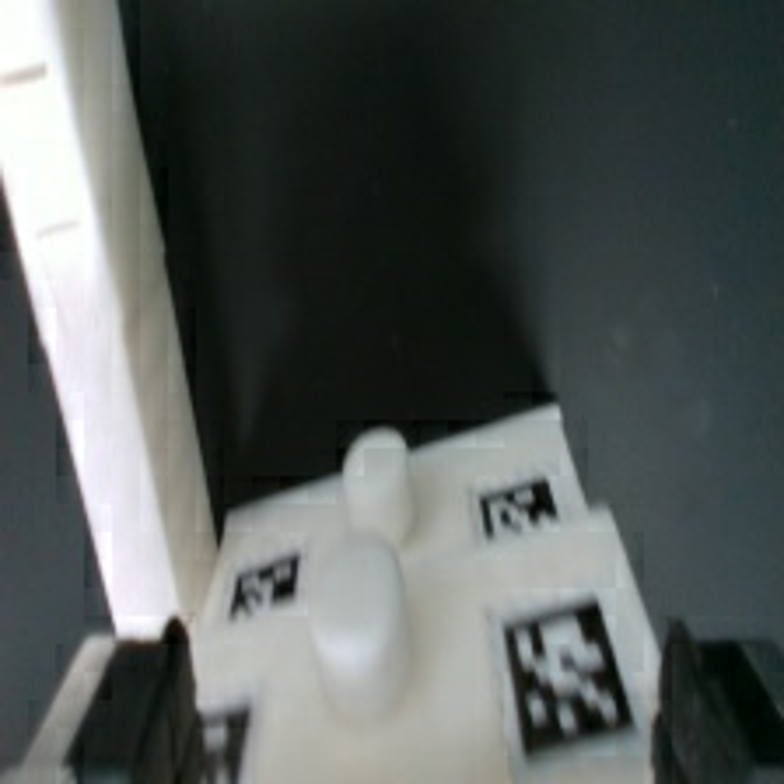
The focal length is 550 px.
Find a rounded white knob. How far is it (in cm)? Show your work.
Location: (358, 607)
Opposite edges: (313, 628), (407, 628)
Apparent size = 407 − 313 = 94 px
Real size ≈ 2.0 cm
Depth = focal length × real size ÷ apparent size = 550 × 2.0 ÷ 94 = 11.7 cm
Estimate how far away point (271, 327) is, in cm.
17.0
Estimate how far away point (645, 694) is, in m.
0.115
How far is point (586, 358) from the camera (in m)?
0.174
